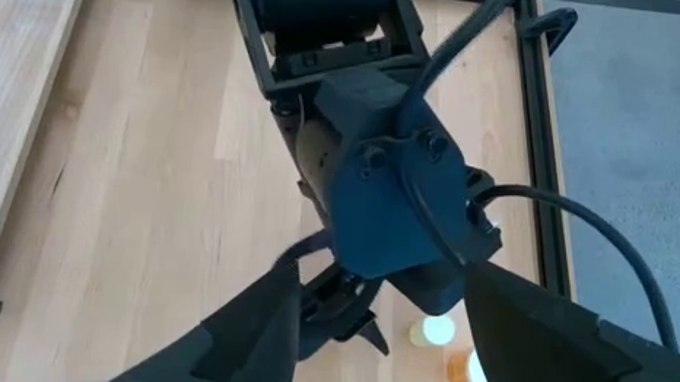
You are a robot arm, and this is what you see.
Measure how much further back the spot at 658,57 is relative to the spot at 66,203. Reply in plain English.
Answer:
About 123.9cm.
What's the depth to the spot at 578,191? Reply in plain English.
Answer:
Approximately 144.5cm.
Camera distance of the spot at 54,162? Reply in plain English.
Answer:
The depth is 46.6cm.
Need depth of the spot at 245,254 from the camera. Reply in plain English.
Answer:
That's 45.1cm.
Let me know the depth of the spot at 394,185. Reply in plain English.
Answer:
About 18.3cm from the camera.
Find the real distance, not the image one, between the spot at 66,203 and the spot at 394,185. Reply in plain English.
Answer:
Looks like 39.2cm.
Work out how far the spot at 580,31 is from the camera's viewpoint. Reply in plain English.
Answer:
Looks like 169.7cm.
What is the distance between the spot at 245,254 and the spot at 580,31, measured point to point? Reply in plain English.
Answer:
168.7cm
